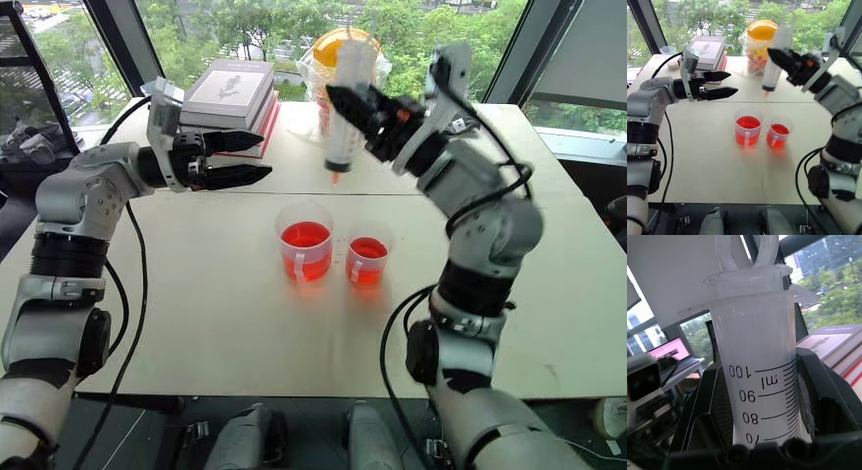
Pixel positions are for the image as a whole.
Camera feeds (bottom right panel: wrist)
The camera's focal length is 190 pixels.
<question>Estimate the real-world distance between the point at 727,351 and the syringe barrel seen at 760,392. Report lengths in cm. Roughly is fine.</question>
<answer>2</answer>
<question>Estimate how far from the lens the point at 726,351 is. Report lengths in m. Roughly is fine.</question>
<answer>0.08</answer>
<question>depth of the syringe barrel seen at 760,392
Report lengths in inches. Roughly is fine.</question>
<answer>3</answer>
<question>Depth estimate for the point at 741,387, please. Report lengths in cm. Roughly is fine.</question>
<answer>8</answer>
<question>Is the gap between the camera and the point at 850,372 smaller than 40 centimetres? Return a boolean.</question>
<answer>False</answer>
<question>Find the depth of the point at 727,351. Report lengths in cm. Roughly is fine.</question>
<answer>8</answer>
